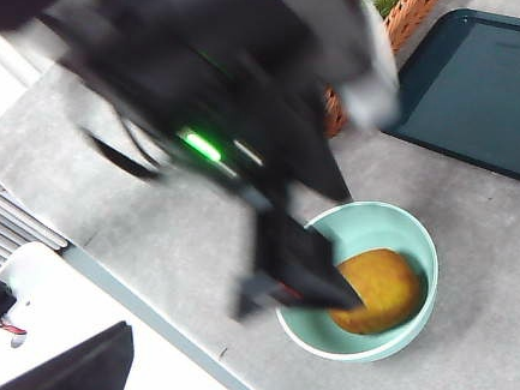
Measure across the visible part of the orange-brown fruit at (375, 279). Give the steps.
Real size ≈ 6.0 cm
Edge pixels: (375, 249), (375, 333)
Size in pixels = 333 - 249 = 84 px
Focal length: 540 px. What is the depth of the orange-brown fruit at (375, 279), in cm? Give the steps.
Depth = focal length · real size / size in pixels = 540 · 6.0 / 84 = 38.6 cm
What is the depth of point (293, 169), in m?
0.255
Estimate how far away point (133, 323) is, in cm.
49.1
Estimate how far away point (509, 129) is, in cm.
45.8
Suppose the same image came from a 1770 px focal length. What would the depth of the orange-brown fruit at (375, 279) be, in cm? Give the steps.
Depth = focal length · real size / size in pixels = 1770 · 6.0 / 84 = 126.4 cm
